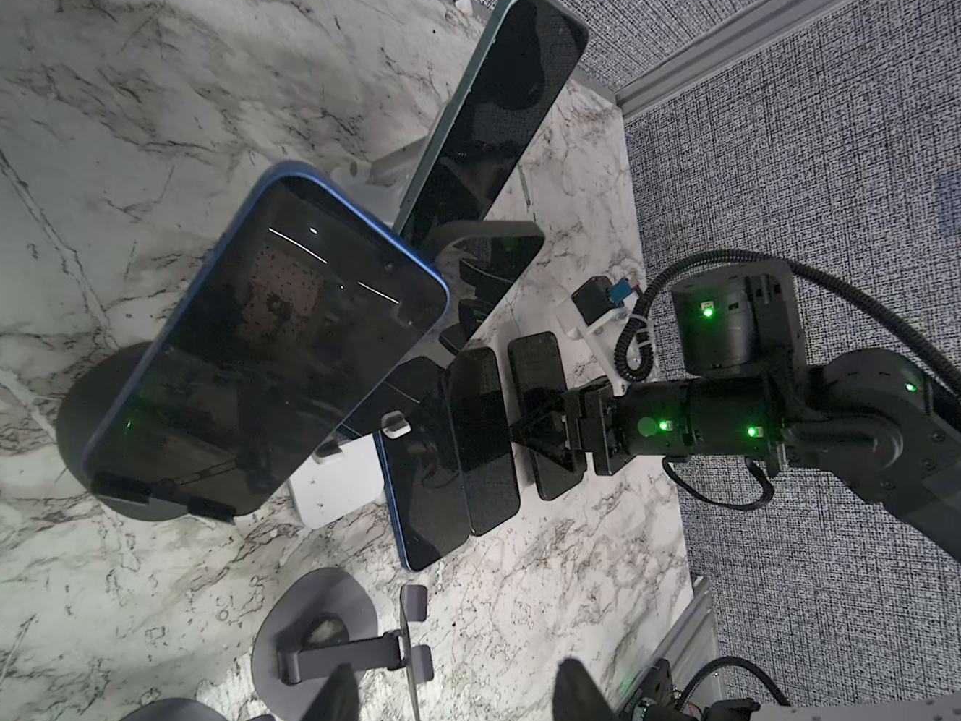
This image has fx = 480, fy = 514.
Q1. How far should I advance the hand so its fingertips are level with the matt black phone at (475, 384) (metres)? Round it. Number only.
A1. 0.32

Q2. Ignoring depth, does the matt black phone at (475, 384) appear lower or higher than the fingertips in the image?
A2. higher

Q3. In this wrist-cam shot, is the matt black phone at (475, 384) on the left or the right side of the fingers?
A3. right

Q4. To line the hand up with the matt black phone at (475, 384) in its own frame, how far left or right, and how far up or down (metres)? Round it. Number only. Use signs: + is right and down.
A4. 0.02, 0.08

